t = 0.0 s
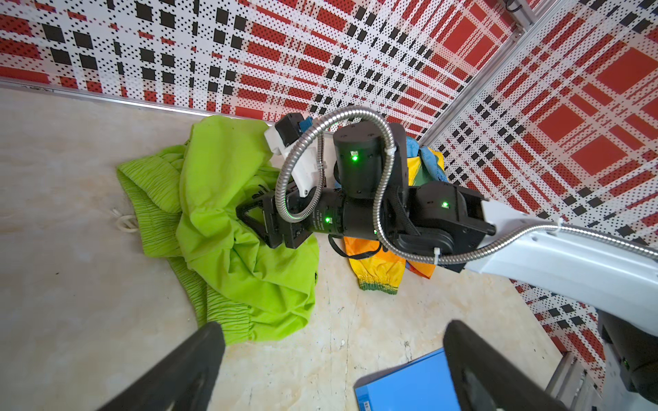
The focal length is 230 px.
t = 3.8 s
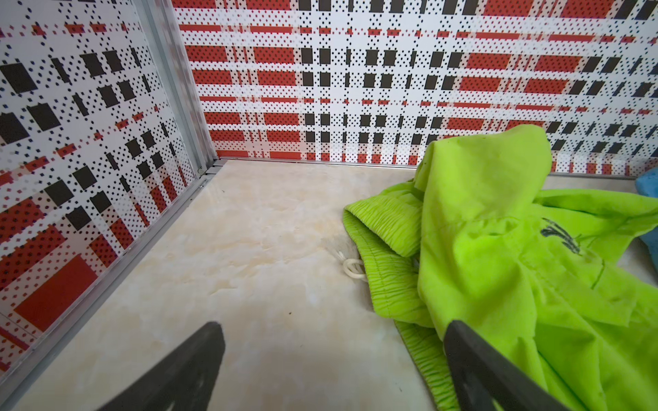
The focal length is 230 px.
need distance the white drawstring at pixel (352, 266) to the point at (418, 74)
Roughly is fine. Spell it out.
thirteen inches

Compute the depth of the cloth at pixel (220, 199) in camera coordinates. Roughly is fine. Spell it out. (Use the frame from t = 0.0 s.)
eleven inches

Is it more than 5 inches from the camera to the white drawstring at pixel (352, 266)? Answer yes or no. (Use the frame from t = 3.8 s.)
yes

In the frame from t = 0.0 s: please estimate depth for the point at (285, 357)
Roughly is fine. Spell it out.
twelve inches

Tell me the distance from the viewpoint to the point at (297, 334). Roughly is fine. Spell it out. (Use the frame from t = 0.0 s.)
thirteen inches

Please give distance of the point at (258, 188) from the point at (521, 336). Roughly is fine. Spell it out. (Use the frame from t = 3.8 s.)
fourteen inches

